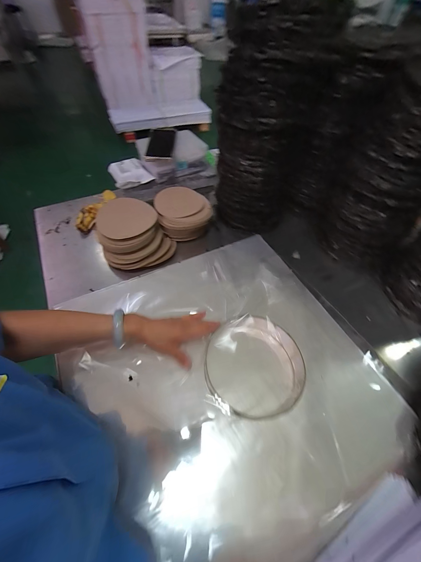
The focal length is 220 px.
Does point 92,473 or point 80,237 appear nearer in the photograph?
point 92,473

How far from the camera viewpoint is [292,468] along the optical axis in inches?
14.89

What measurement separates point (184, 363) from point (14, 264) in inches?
58.45

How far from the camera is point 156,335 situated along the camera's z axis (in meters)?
0.41

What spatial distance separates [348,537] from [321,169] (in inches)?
30.40

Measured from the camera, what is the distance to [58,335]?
362mm

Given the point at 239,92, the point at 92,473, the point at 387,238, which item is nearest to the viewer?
the point at 92,473

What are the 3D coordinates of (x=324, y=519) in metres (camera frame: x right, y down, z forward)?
(0.169, 0.353, 0.329)

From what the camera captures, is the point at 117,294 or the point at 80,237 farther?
the point at 80,237

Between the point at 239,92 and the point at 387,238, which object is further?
the point at 387,238

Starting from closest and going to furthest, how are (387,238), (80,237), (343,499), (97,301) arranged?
(343,499), (97,301), (387,238), (80,237)

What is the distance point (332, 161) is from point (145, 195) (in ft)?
1.75

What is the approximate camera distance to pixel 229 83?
43.8 centimetres

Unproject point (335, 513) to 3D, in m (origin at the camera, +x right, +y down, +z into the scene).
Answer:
(0.186, 0.347, 0.331)

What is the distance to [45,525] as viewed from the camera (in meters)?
0.16

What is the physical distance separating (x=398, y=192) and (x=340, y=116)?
230 mm

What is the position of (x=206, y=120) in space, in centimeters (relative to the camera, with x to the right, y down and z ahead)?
(-4.1, -164.7, 227.3)

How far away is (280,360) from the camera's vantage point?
1.532 ft

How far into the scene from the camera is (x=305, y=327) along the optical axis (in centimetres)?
50.8

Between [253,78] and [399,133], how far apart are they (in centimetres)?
28.5

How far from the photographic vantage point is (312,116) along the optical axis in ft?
1.71

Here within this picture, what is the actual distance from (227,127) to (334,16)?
0.780 feet

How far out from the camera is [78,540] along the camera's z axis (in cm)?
18.9
